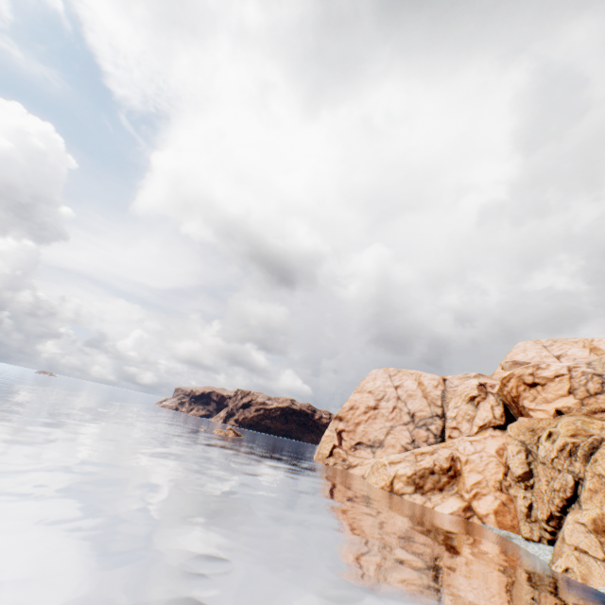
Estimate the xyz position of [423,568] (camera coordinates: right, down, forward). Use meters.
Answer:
(8.39, 18.53, 21.06)

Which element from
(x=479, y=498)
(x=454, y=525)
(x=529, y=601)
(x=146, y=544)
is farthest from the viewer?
(x=479, y=498)

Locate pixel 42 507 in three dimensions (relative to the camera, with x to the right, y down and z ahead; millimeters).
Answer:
(-15201, 11946, 17656)

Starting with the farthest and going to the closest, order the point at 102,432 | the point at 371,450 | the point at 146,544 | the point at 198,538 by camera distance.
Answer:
1. the point at 371,450
2. the point at 102,432
3. the point at 198,538
4. the point at 146,544

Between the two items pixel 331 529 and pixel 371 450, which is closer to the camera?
pixel 331 529

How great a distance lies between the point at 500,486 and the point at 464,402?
1997 cm

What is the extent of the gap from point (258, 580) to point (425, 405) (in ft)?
230

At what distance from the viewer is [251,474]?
39.7 meters

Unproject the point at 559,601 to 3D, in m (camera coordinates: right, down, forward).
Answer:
(17.37, 20.24, 20.47)

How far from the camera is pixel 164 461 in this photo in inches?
1404

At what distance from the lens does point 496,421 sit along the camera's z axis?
53969mm

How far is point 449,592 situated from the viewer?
18.3 meters

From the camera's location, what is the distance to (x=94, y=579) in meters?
12.5

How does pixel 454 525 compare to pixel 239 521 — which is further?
pixel 454 525

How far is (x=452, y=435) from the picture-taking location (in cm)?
5862

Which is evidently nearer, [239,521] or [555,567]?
[239,521]

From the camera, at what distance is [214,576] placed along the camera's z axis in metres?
14.6

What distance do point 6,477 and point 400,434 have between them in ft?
234

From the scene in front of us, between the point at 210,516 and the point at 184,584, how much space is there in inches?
362

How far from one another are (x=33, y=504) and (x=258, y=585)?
556 inches

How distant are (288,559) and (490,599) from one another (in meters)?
12.6

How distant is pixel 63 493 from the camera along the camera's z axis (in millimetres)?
20203

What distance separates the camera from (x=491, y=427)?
175 feet
